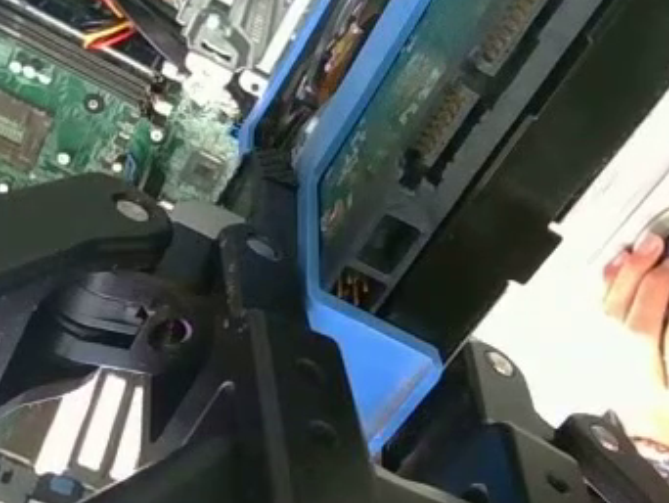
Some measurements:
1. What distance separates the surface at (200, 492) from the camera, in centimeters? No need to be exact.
7 cm
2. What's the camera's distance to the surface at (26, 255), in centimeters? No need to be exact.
9 cm
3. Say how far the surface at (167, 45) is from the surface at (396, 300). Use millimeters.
252 mm
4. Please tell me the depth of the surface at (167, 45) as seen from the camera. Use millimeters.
343 mm
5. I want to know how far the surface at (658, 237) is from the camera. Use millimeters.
483 mm
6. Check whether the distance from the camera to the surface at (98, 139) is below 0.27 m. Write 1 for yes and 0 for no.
0
